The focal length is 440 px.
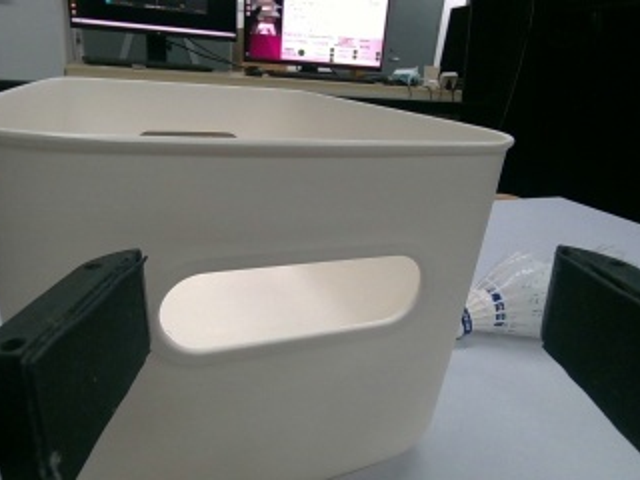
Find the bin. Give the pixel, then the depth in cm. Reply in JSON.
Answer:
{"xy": [227, 191], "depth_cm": 11.0}

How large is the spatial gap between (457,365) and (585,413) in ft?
0.231

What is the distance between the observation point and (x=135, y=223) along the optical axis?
0.106 metres

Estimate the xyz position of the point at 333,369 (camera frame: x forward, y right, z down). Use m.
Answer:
(0.152, 0.004, 0.045)

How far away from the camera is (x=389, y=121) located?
0.789ft

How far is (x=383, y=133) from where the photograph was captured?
0.804 ft

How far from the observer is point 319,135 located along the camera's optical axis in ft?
1.045

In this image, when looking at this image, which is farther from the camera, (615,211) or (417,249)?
(615,211)

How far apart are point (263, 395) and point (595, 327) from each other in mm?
101

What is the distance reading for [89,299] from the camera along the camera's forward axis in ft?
0.221

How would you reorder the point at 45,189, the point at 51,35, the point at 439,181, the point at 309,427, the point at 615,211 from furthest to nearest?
1. the point at 615,211
2. the point at 51,35
3. the point at 309,427
4. the point at 439,181
5. the point at 45,189

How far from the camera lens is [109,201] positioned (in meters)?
0.102

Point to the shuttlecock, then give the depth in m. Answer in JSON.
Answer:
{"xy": [501, 301], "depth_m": 0.299}

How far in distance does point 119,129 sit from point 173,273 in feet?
0.821

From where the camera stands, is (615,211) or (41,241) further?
(615,211)

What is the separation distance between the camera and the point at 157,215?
107 millimetres

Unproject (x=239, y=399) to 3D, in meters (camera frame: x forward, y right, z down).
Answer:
(0.142, -0.027, 0.052)

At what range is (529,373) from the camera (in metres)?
0.276

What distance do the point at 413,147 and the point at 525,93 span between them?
61.09 inches
